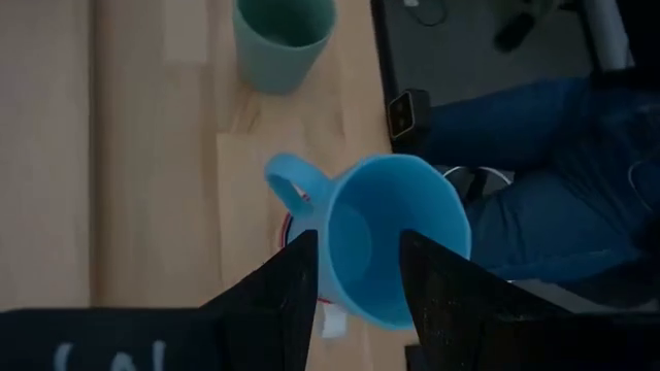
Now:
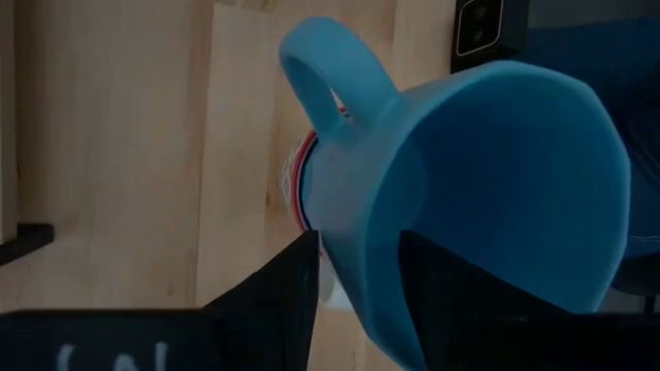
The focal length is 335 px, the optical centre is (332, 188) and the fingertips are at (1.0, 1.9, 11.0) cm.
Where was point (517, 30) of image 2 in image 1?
[424, 116]
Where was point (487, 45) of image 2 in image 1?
[408, 129]
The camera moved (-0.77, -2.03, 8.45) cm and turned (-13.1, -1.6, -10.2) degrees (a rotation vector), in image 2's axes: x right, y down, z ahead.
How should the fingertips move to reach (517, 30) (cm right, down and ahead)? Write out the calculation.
Same point in image 1: (424, 116)
Lens distortion: small
Corrected for the turn = (424, 116) rotated by (13.1, 1.6, 10.2) degrees = (461, 50)
Shift in x = 461 - 517 = -56 px
Pixels from centre = 461 - 332 = 129 px
Depth = (focal length · move right - pixels from centre · move ahead) / shift = (335 · (-0.77) - 129 · 8.45) / (-56) = (-257.95 - 1090.05) / (-56) = -1348 / (-56) = 24.1 cm
Right of the camera ≈ 13.5 cm
Down from the camera ≈ -11.6 cm
Offset = (right, down, depth) - fingertips = (13.5, -11.6, 24.1) - (1.0, 1.9, 11.0) = (12.5, -13.5, 13.1) cm
Between the fingers? no
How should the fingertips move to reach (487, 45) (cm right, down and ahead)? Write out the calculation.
Same point in image 1: (408, 129)
Lens distortion: small
Corrected for the turn = (408, 129) rotated by (13.1, 1.6, 10.2) degrees = (440, 62)
Shift in x = 440 - 487 = -47 px
Pixels from centre = 440 - 332 = 108 px
Depth = (focal length · move right - pixels from centre · move ahead) / shift = (335 · (-0.77) - 108 · 8.45) / (-47) = (-257.95 - 912.6) / (-47) = -1170.55 / (-47) = 24.9 cm
Right of the camera ≈ 11.6 cm
Down from the camera ≈ -10.8 cm
Offset = (right, down, depth) - fingertips = (11.6, -10.8, 24.9) - (1.0, 1.9, 11.0) = (10.6, -12.7, 13.9) cm
Between the fingers? no
